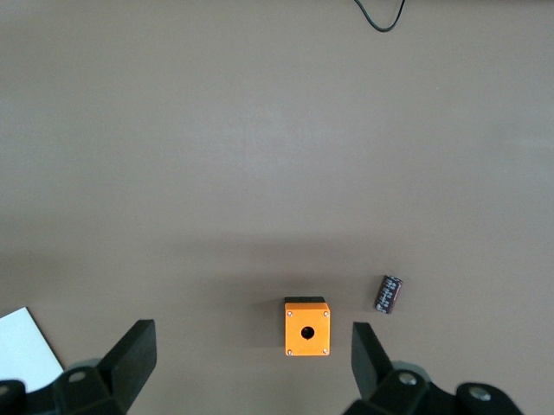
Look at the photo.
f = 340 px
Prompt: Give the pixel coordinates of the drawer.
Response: I don't see the drawer anywhere in the frame.

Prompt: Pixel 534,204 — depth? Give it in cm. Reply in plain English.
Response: In camera coordinates, pixel 534,204 has a depth of 59.5 cm.

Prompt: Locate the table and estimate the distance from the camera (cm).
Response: 251,355, 60.8 cm

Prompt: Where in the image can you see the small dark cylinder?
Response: 388,293

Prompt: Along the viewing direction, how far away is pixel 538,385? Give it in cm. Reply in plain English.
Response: The distance from the camera to pixel 538,385 is 62.5 cm.

